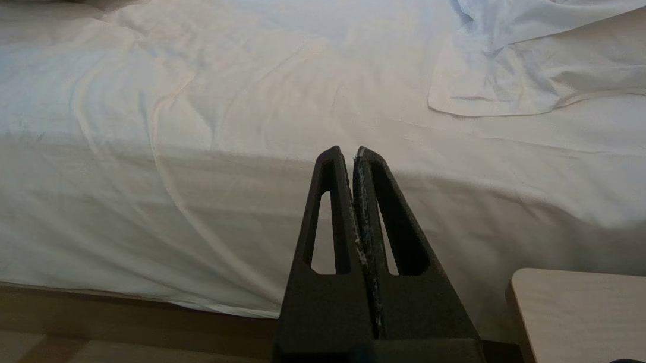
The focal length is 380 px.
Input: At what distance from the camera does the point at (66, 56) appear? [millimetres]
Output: approx. 509 millimetres
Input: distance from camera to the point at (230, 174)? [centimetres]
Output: approx. 38.4 centimetres
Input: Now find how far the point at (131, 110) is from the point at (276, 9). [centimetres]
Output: approx. 37.8 centimetres
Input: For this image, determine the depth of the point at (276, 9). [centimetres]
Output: approx. 68.6 centimetres
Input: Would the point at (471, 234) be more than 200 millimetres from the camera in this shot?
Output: yes
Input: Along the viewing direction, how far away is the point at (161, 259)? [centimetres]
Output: approx. 45.4 centimetres
